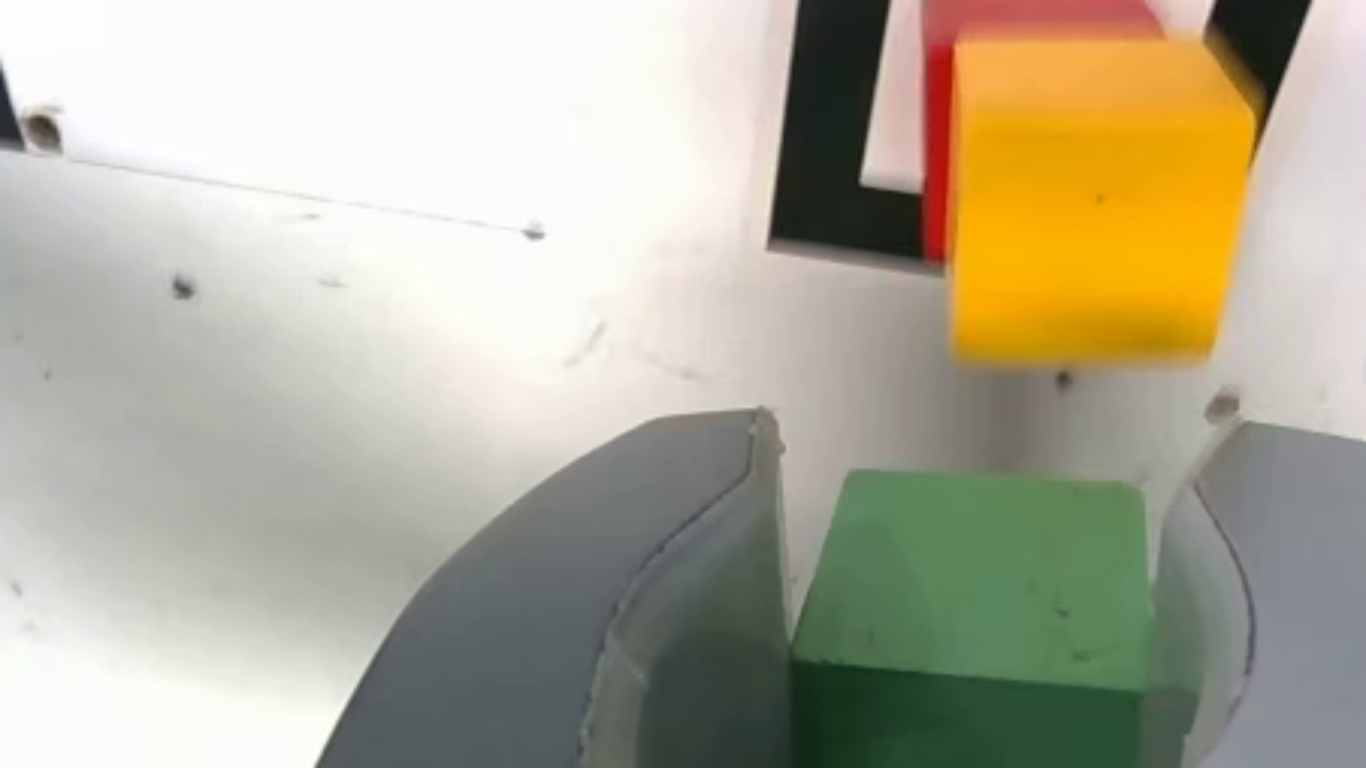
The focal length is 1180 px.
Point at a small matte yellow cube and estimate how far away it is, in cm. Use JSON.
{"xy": [1101, 149], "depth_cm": 16.6}
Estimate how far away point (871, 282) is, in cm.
26.5
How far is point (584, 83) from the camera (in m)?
0.244
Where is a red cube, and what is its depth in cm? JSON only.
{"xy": [1080, 7], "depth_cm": 21.2}
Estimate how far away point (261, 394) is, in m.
0.298
